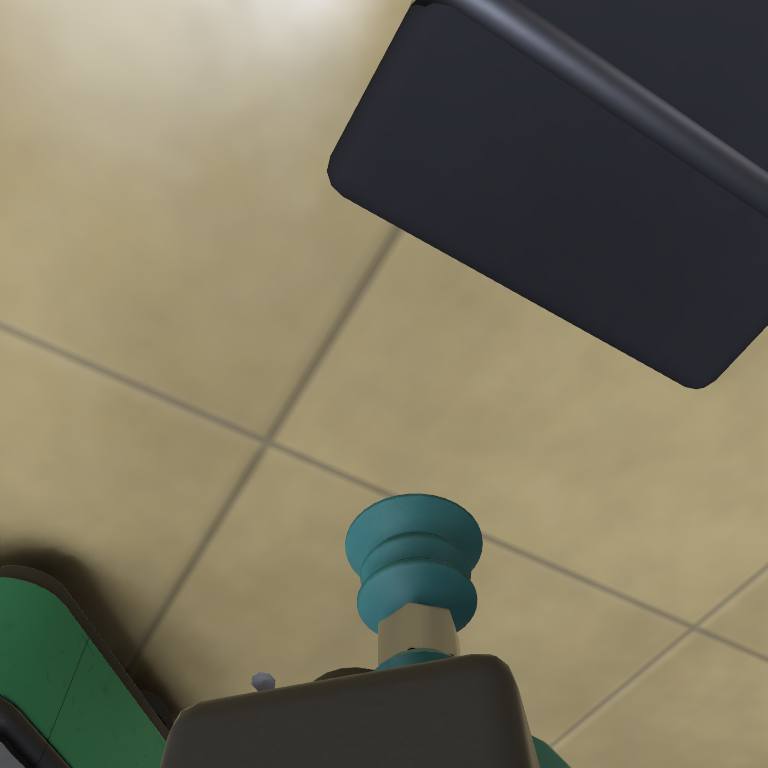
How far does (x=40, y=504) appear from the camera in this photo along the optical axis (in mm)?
671

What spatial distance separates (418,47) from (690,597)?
0.64m

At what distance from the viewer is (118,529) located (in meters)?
0.69

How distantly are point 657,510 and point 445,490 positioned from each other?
0.20m

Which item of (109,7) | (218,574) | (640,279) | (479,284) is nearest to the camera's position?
(640,279)

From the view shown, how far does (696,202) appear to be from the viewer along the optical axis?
0.37m

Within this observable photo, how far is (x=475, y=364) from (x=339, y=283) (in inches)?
5.17

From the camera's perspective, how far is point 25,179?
51.0 cm

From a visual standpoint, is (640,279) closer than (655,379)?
Yes

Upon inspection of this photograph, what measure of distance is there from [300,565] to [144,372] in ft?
0.82

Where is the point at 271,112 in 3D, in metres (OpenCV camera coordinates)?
(-0.076, -0.182, 0.488)

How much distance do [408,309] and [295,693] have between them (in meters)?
0.51

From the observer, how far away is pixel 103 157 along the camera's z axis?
503mm

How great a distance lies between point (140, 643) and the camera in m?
0.78

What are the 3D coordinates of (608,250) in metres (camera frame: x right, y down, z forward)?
(0.117, -0.069, 0.378)

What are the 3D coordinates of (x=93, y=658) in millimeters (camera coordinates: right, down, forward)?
(-273, 258, 684)

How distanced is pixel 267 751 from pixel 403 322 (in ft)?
1.71

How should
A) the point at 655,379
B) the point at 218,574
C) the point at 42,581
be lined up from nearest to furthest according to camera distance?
the point at 655,379
the point at 42,581
the point at 218,574

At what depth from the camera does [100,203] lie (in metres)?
0.52

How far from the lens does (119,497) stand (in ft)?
2.19

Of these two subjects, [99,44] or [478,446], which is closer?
[99,44]

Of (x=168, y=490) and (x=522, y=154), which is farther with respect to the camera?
(x=168, y=490)

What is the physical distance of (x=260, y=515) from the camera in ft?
2.24
